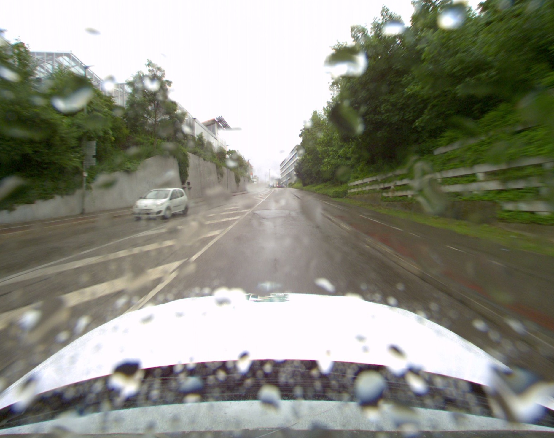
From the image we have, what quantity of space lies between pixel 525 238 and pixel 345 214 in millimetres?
6540

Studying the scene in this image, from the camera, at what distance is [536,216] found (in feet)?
24.2

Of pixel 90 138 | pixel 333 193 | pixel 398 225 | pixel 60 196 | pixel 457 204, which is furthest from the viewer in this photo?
pixel 333 193

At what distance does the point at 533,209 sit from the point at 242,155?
71.5m

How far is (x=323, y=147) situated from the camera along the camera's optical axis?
108ft

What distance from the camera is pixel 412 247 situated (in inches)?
251

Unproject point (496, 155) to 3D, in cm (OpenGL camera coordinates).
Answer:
(650, 190, -881)

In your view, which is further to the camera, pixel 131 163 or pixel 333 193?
pixel 333 193

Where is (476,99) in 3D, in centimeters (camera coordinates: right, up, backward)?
(749, 446, -1085)

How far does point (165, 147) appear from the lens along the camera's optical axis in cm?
2711

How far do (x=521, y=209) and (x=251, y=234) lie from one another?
7.36 meters

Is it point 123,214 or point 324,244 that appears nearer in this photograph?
point 324,244

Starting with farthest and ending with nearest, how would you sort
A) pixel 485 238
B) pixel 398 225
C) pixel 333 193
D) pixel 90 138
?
1. pixel 333 193
2. pixel 90 138
3. pixel 398 225
4. pixel 485 238

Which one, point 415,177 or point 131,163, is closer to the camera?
point 415,177

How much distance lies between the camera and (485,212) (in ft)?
29.7

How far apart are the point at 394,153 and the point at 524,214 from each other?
12691 mm

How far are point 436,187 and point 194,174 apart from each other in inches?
1062

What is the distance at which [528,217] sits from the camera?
7.57 metres

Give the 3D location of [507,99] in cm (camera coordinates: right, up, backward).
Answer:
(769, 399, -971)

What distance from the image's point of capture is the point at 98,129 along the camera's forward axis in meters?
15.2

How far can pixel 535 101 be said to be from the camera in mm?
8122

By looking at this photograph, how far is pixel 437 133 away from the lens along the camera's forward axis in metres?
12.9

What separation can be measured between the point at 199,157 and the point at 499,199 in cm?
3223
